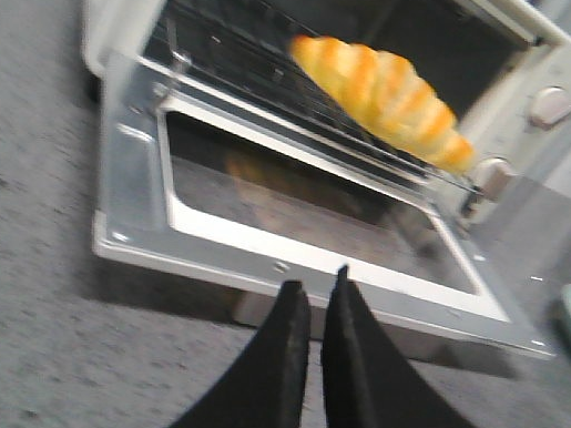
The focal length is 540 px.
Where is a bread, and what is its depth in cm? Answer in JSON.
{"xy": [376, 84], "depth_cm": 35.5}
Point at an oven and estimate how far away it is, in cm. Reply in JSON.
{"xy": [243, 184], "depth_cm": 37.0}
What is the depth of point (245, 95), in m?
0.393
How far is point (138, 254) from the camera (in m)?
0.214
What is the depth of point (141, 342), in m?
0.225
